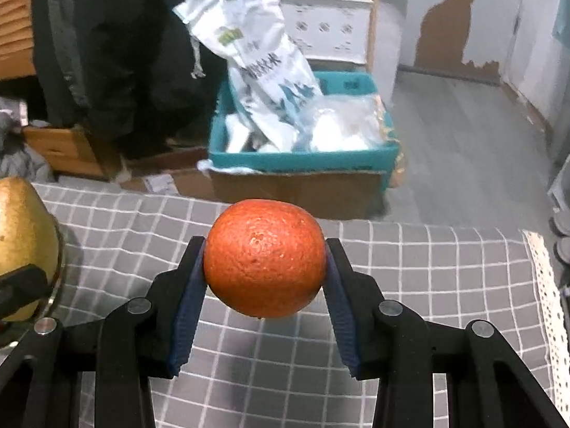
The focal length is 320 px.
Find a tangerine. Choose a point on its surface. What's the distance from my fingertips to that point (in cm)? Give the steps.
Where the fingertips would meet: pixel (266, 255), depth ≈ 12.9 cm
Tangerine: pixel (264, 258), depth ≈ 9.3 cm
Forward = object depth - fingertip depth = 9.3 - 12.9 = -3.6 cm
Right of the fingertips ≈ -0.1 cm
Down from the fingertips ≈ -0.9 cm
Total distance = sqrt(forward^2 + right^2 + down^2) = sqrt((-3.6)^2 + (-0.1)^2 + (-0.9)^2) = 3.7 cm
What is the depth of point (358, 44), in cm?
70.8
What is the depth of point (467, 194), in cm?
91.4
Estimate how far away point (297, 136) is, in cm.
61.2
